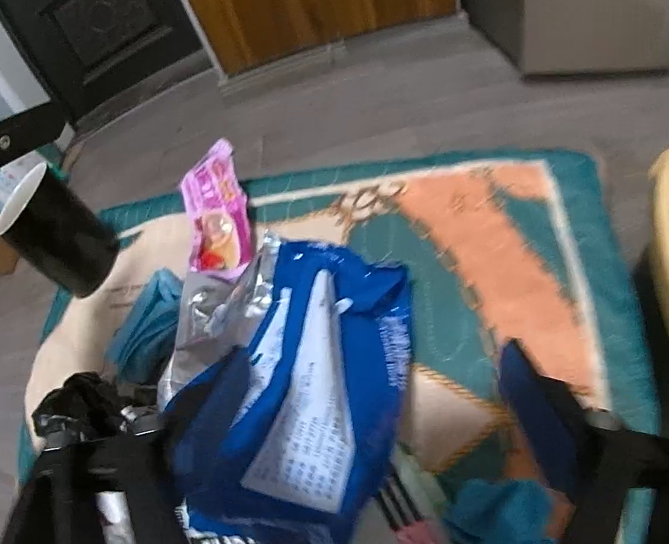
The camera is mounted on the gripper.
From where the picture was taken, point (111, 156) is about 38.4 in away.
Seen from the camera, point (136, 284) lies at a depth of 11.3 in.
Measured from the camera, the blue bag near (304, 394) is 5.3 in away.
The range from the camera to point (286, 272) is 8.3 in.
